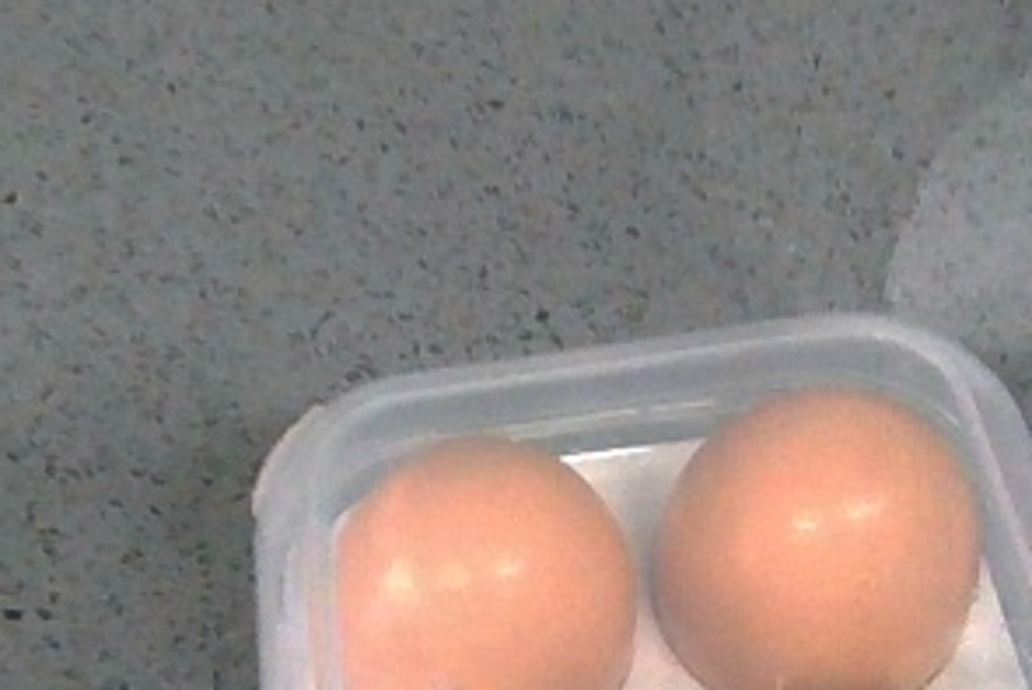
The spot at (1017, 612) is 54 millimetres above the work surface.
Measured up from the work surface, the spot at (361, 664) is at 54 millimetres.
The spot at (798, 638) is 49 millimetres above the work surface.
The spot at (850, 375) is 62 millimetres above the work surface.
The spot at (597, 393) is 61 millimetres above the work surface.
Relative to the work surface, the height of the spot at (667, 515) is 50 millimetres.
